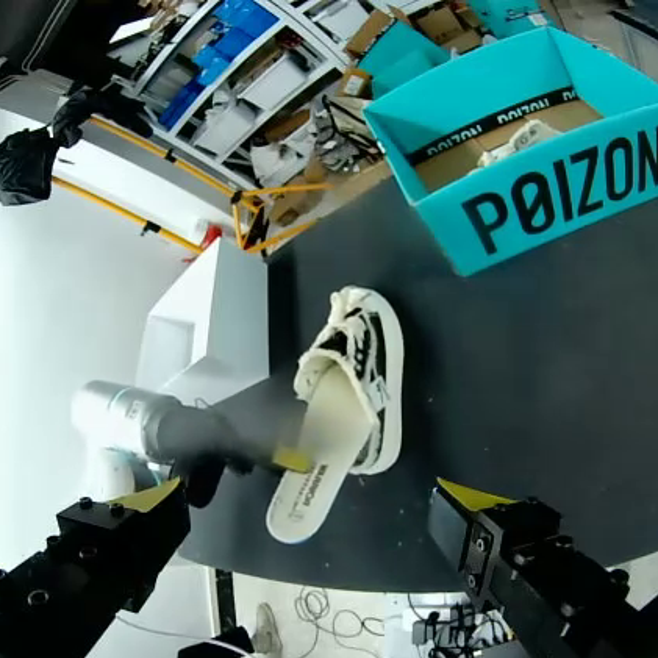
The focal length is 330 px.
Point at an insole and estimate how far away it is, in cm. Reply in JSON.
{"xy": [335, 425], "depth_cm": 36.0}
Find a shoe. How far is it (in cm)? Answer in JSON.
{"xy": [360, 339], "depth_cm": 39.2}
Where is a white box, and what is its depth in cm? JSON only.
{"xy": [196, 339], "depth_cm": 89.8}
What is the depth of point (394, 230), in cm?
50.5
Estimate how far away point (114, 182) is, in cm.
165.7
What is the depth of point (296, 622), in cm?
127.1
